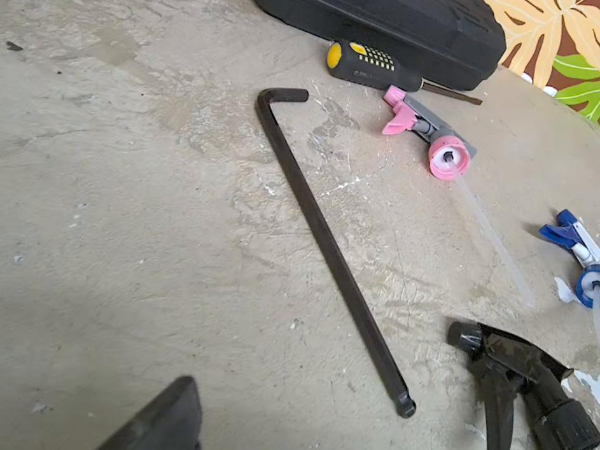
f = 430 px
**Give me the range from the camera to the point at <527, 424>.**
0.234 meters

**Give me the range from the camera to the black nozzle at <564, 427>.**
0.212 meters

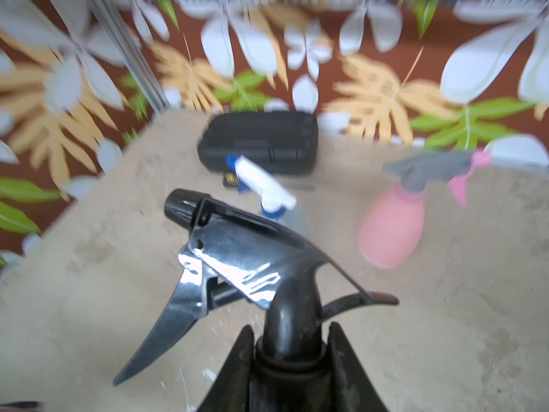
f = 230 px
**Give me the range from the camera to the pink bottle at <391, 231>.**
0.291 meters

**Give me the range from the camera to the point at <25, 367>.**
0.381 meters

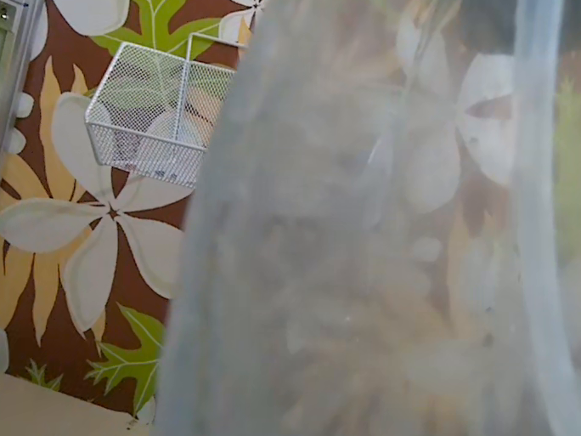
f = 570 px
**Give me the range from the camera to the point at <216, 31>.**
0.721 meters

**Give me the range from the camera to the point at <365, 117>.**
0.082 meters

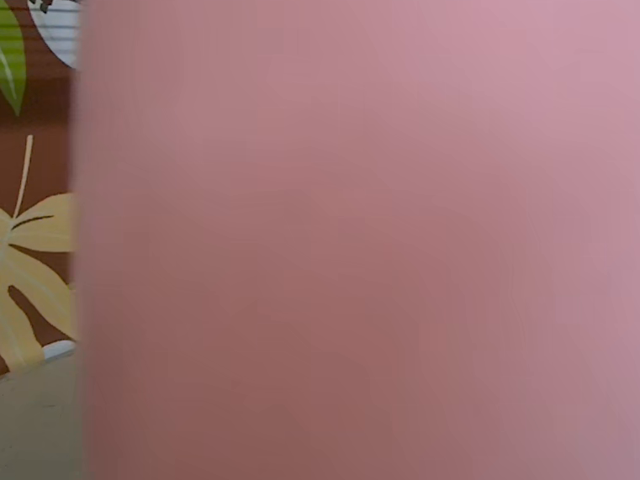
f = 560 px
**Give me the range from the camera to the point at <58, 238>.**
0.560 meters

**Give me the range from the camera to the point at <33, 146>.**
0.526 meters

